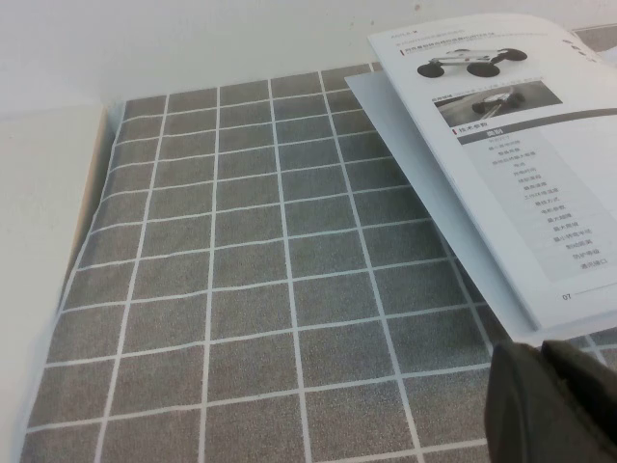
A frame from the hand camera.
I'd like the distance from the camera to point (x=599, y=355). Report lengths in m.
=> about 0.285 meters
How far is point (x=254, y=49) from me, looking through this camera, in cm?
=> about 53.0 centimeters
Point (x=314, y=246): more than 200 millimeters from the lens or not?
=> yes
